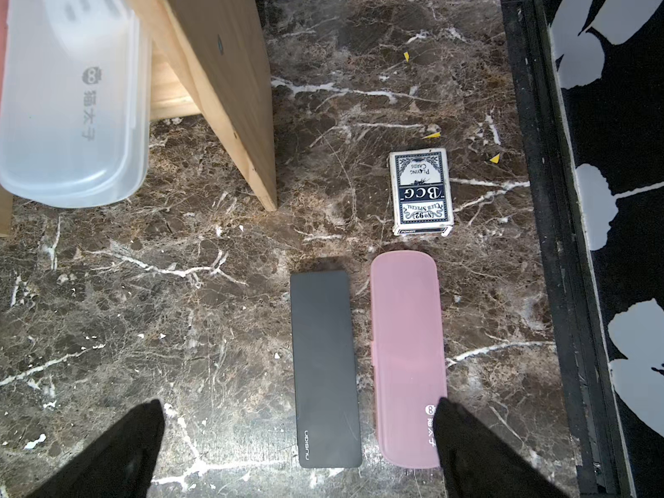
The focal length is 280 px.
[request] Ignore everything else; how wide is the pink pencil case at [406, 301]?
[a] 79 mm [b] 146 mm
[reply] [a] 79 mm
